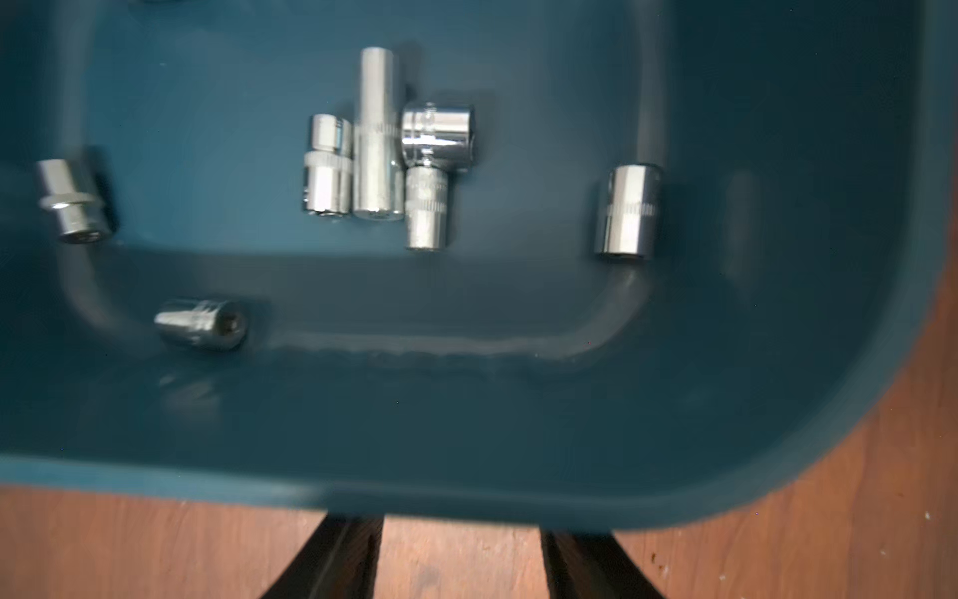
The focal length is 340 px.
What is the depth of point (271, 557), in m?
0.13
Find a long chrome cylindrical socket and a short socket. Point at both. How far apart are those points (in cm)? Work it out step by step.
Long chrome cylindrical socket: pixel (377, 179), depth ≈ 10.8 cm
Short socket: pixel (630, 204), depth ≈ 9.9 cm
Gap across the image ≈ 7.8 cm
Depth gap = 10.8 - 9.9 = 0.9 cm
Straight-line distance = √(gap across the image² + depth gap²) = √(7.8² + 0.9²) = 7.9 cm
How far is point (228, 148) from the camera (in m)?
0.12
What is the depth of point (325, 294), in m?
0.12
